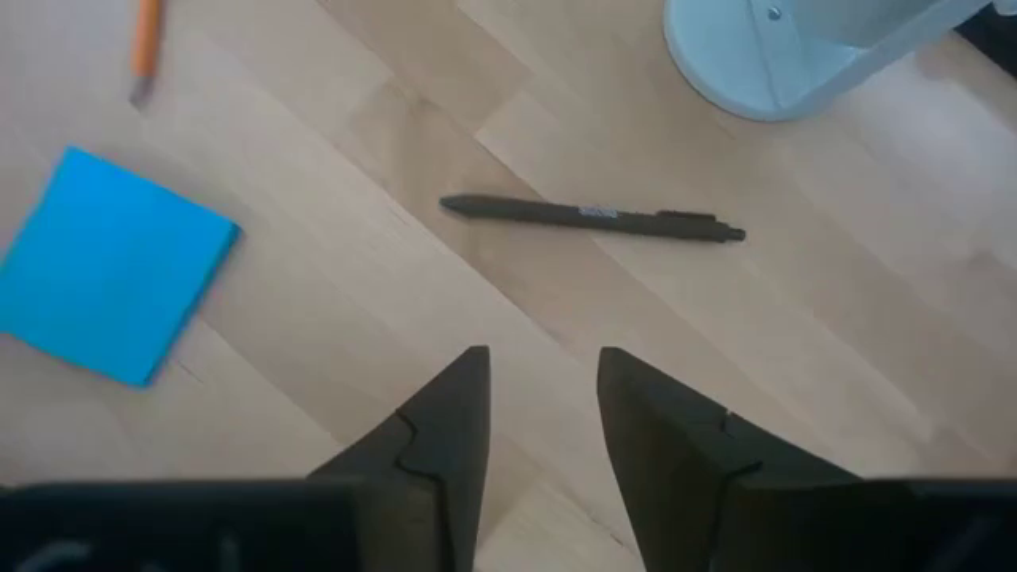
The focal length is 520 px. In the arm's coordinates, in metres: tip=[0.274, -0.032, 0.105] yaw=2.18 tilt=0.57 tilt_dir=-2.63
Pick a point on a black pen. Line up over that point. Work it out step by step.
Black pen: pixel (672, 223)
Where the gripper would land: (516, 385)
Gap right in the image: about 0.073 m
Gap up in the image: about 0.075 m
Image right, in the arm's axes = (cos(yaw), sin(yaw)) = (cos(2.18), sin(2.18)) = (-0.572, 0.820)
Image up, in the arm's axes = (-sin(yaw), cos(yaw)) = (-0.820, -0.572)
Move = gap right * image right + gap up * image up = 0.073 * (-0.572, 0.820) + 0.075 * (-0.820, -0.572) = (-0.103, 0.017) m
New position = tip + move = (0.274, -0.032) + (-0.103, 0.017) = (0.171, -0.015) m
Length of the move = sqrt((-0.103)^2 + 0.017^2) = 0.104 m
Already lined up (within 0.02 m)? 0.104 >= 0.02, so no
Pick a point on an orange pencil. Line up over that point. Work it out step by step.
Orange pencil: pixel (143, 54)
Where the gripper would land: (516, 385)
Gap right in the image: about -0.172 m
Gap up in the image: about 0.148 m
Image right, in the arm's axes = (cos(yaw), sin(yaw)) = (cos(2.18), sin(2.18)) = (-0.572, 0.820)
Image up, in the arm's axes = (-sin(yaw), cos(yaw)) = (-0.820, -0.572)
Move = gap right * image right + gap up * image up = -0.172 * (-0.572, 0.820) + 0.148 * (-0.820, -0.572) = (-0.023, -0.226) m
New position = tip + move = (0.274, -0.032) + (-0.023, -0.226) = (0.251, -0.258) m
Length of the move = sqrt((-0.023)^2 + (-0.226)^2) = 0.227 m
Already lined up (within 0.02 m)? 0.227 >= 0.02, so no
